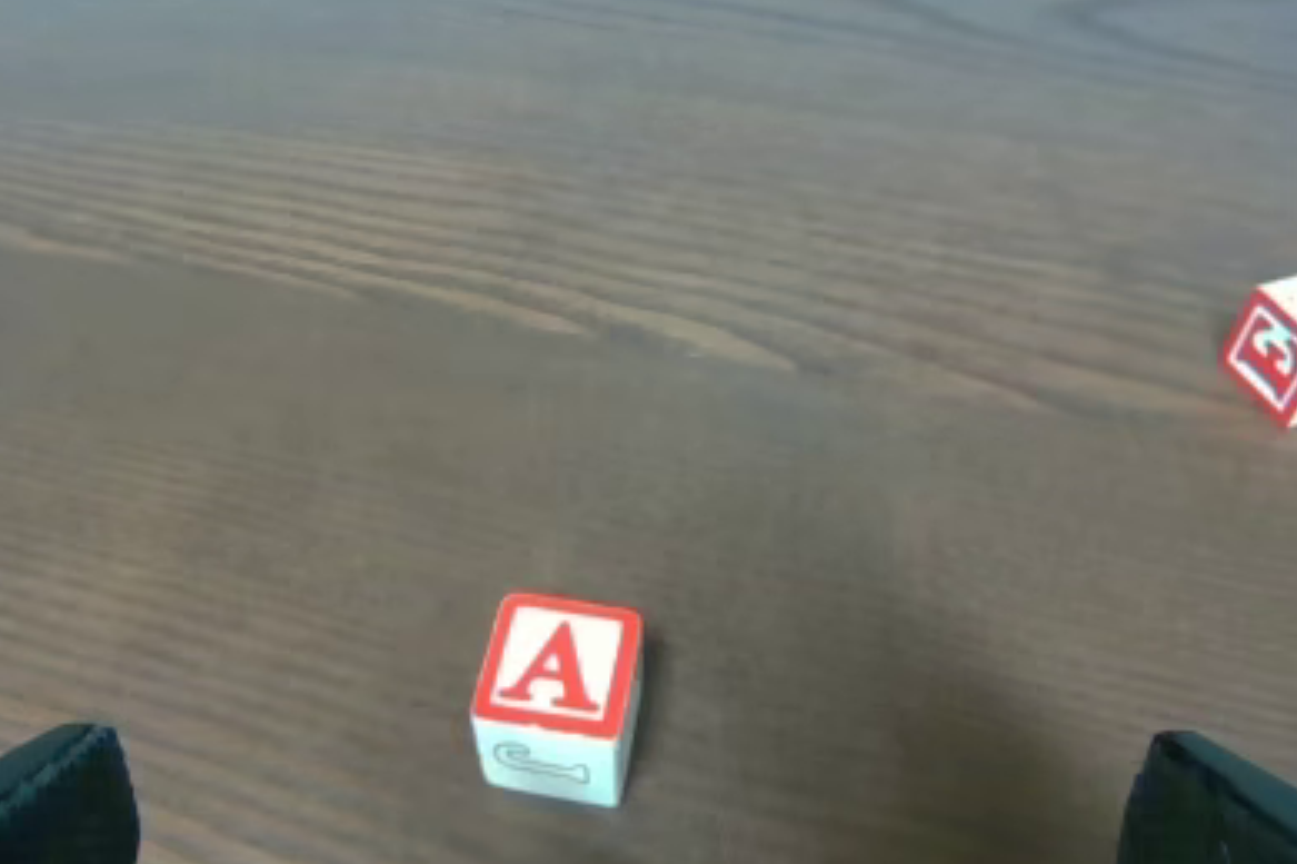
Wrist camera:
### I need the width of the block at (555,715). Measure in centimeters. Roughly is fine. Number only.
3

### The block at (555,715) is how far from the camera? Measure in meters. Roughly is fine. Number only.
0.21

